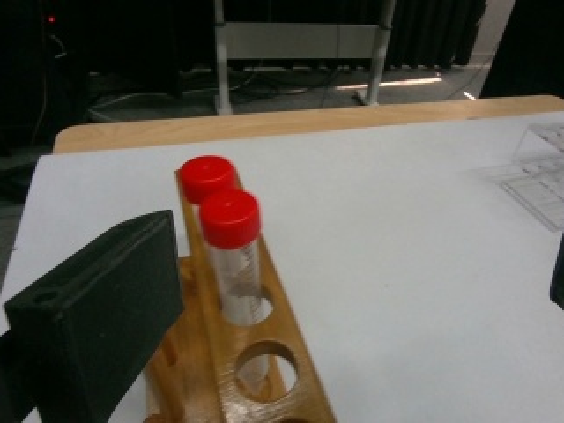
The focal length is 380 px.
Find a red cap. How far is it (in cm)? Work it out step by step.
Pixel: (230, 208)
Edge pixels: (201, 218), (259, 218)
Size in the image = 259 − 201 = 58 px
Physical size ≈ 1.9 cm
Depth = focal length × physical size ÷ size in the image = 380 × 1.9 ÷ 58 = 12.4 cm
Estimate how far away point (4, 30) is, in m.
1.037
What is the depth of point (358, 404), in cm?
21.5
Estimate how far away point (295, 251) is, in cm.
30.1
